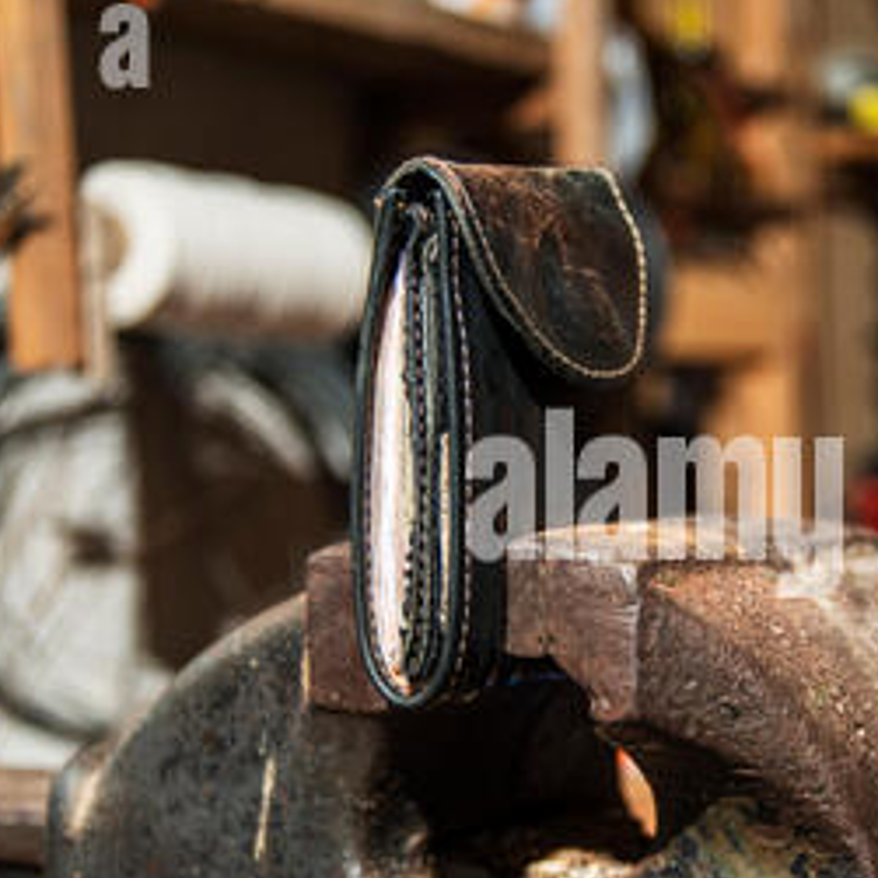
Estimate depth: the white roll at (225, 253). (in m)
~1.83 metres

